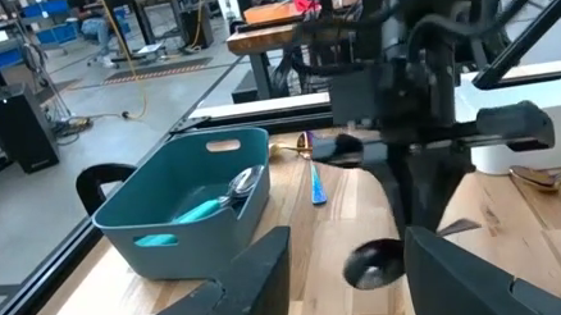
**If the teal handle seen at <319, 197> is pushed straight away from the gold spoon seen at <547, 182>, which way does the teal handle seen at <319, 197> slide in the image, left or right? Answer in JSON.**
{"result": "left"}

**If the goal is to get the gold spoon seen at <547, 182> nearer the photo's vertical midline, should I tap its right or left side? Answer in JSON.**
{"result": "right"}

